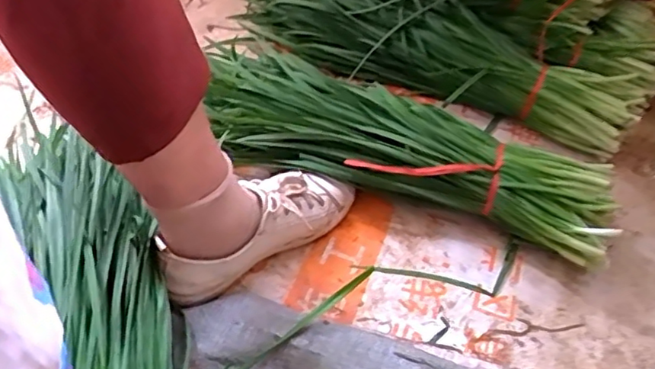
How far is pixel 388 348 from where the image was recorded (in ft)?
1.820

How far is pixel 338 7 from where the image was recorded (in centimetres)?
82.1

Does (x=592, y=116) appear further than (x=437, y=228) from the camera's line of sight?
Yes

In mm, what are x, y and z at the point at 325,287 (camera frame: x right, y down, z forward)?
(-2, 105, 611)

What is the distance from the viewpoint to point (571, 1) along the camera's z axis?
83.0 cm

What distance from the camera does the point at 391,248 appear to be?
0.650 m

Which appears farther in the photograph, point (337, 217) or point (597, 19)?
point (597, 19)

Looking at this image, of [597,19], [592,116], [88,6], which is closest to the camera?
[88,6]

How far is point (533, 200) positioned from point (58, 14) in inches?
18.85

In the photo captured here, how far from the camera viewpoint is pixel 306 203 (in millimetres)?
618

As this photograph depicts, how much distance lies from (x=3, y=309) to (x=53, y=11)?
0.615 ft

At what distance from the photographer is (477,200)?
25.05 inches

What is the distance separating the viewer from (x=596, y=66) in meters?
0.816

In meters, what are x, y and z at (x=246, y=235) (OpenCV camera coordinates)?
(-0.077, 0.049, 0.564)

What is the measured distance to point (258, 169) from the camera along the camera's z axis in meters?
0.689

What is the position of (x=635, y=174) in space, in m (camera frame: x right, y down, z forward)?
(0.390, -0.013, 0.756)

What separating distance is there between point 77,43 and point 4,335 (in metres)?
0.194

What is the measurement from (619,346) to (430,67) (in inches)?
15.67

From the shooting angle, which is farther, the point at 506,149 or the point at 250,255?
the point at 506,149

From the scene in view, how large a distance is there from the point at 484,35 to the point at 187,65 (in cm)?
48.2

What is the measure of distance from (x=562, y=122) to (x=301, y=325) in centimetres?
43.2

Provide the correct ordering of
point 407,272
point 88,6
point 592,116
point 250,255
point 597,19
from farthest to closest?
point 597,19, point 592,116, point 407,272, point 250,255, point 88,6

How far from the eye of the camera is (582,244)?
1.975 ft
